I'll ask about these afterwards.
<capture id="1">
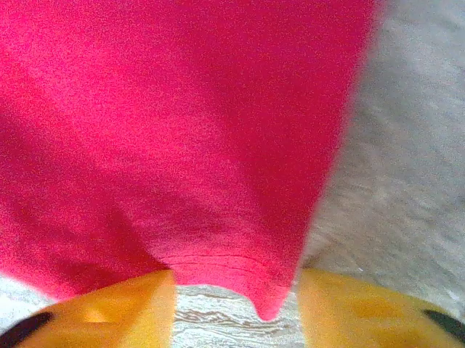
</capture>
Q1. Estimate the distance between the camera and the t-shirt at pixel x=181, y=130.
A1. about 64mm

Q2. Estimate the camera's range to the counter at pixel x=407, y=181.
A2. about 62mm

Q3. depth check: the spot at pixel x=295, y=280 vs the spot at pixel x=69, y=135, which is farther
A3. the spot at pixel x=295, y=280

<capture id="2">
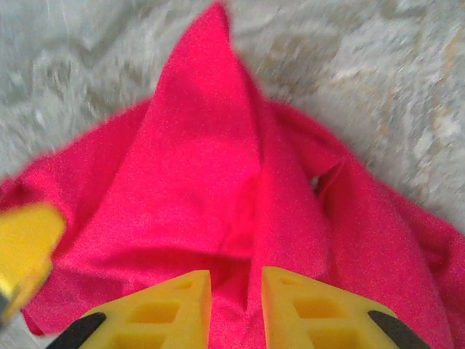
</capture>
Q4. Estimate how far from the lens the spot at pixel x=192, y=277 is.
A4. about 84mm

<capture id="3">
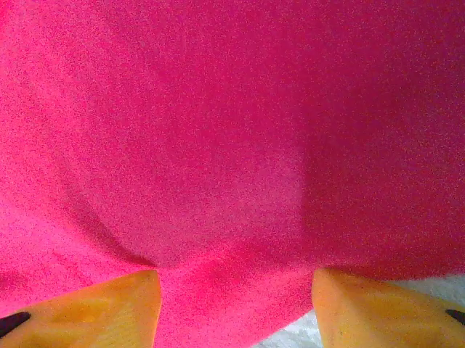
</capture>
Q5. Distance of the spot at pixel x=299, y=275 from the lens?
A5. about 92mm

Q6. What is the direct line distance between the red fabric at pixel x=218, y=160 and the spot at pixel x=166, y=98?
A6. about 24mm

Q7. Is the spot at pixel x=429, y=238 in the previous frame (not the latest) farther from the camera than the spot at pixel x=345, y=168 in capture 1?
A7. yes

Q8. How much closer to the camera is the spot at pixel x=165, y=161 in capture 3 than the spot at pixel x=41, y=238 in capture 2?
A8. 43mm

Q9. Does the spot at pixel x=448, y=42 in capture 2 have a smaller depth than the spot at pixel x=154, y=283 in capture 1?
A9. no

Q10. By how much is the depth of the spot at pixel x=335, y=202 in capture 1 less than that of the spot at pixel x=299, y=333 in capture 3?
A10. 40mm

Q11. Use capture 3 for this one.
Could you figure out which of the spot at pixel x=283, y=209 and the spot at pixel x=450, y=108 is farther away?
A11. the spot at pixel x=283, y=209

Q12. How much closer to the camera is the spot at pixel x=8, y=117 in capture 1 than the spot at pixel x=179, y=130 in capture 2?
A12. 75mm

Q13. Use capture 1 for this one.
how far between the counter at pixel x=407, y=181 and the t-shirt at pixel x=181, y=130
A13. about 51mm

